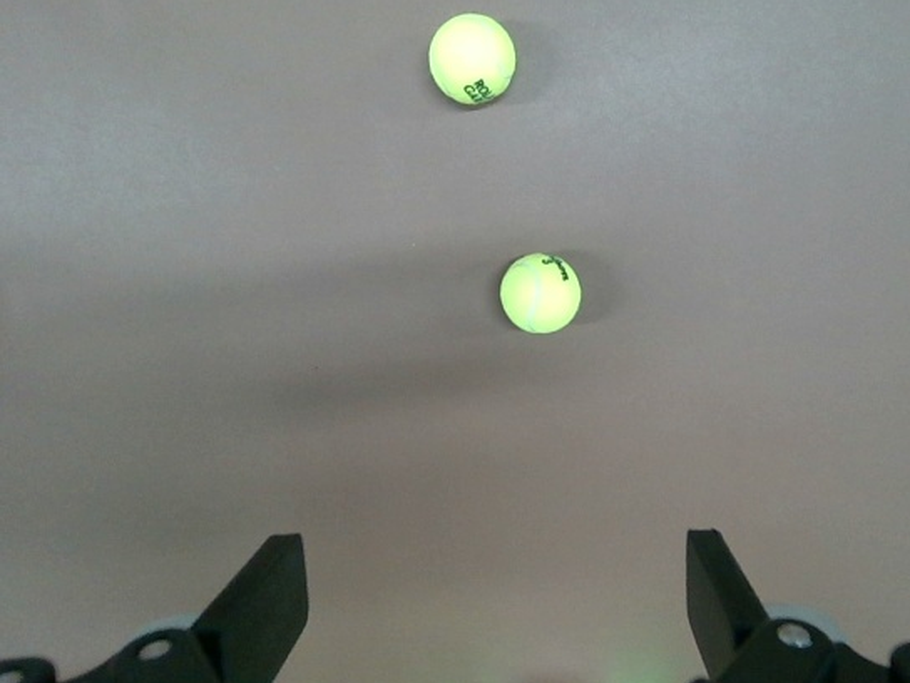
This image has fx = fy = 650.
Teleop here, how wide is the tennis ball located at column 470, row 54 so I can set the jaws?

Approx. 6.4 centimetres

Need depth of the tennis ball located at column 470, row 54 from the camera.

Approx. 47.7 centimetres

